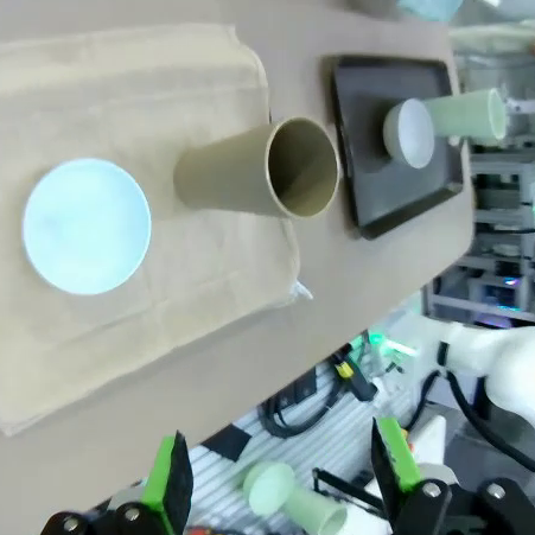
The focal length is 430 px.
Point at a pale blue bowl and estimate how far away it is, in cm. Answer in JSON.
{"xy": [87, 221], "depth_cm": 36.0}
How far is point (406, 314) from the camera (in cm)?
103.1
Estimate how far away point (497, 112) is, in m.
0.64
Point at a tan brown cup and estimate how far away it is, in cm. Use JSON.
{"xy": [290, 165], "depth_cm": 40.3}
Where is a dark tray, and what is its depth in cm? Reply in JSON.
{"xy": [390, 193], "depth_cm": 70.3}
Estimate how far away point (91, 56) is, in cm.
35.8
